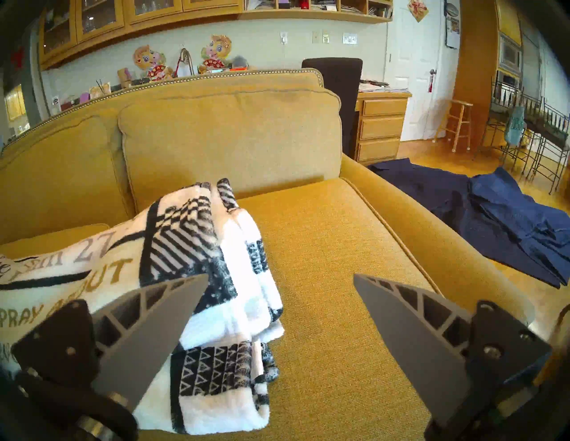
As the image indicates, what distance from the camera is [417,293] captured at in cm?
7.5

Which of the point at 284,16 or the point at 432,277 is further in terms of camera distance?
the point at 284,16

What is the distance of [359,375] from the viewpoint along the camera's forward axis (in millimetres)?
197

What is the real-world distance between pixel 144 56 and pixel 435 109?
3347 mm

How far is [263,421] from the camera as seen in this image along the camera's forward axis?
0.137 m

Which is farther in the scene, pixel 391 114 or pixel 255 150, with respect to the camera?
pixel 391 114

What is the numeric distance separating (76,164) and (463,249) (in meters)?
0.932

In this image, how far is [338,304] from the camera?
263mm

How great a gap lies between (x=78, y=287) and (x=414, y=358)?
29.0cm

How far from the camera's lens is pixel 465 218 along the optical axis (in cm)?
140.7

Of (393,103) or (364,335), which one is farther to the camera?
(393,103)

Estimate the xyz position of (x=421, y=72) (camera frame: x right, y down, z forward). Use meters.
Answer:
(1.672, -1.734, 2.213)

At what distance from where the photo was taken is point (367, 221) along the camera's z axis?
0.398 m

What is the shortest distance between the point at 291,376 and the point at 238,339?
70 mm

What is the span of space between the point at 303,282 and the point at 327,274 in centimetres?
3.6

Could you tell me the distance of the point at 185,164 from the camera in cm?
54.4

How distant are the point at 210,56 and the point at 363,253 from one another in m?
2.143

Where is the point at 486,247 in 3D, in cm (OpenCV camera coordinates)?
(134.7, 19.4, 120.0)

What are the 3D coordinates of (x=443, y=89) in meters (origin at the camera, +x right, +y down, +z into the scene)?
(2.111, -1.677, 2.394)

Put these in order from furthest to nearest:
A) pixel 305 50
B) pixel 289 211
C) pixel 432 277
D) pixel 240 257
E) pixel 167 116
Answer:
pixel 305 50 > pixel 167 116 > pixel 289 211 > pixel 432 277 > pixel 240 257

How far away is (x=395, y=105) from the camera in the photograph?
1741 millimetres

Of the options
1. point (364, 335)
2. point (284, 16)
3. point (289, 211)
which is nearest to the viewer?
point (364, 335)

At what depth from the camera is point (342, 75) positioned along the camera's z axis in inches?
52.91
